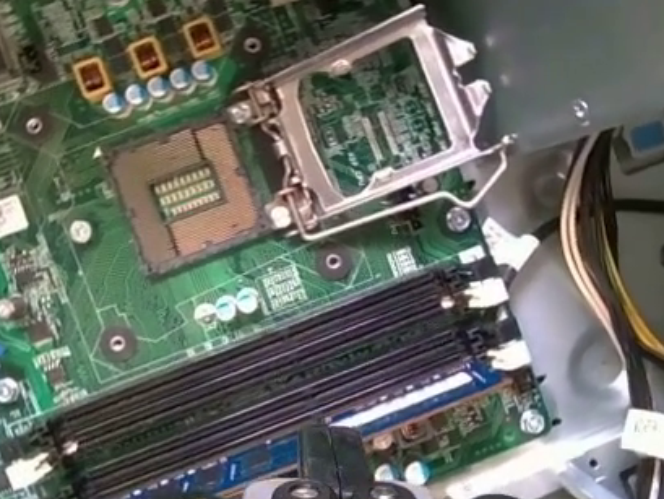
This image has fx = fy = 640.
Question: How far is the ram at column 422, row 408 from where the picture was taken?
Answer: approximately 18.1 centimetres

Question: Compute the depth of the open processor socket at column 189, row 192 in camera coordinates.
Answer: approximately 20.6 centimetres

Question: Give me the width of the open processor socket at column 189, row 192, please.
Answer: approximately 3.9 centimetres

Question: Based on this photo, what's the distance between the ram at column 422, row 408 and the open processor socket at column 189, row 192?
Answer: approximately 9.8 centimetres

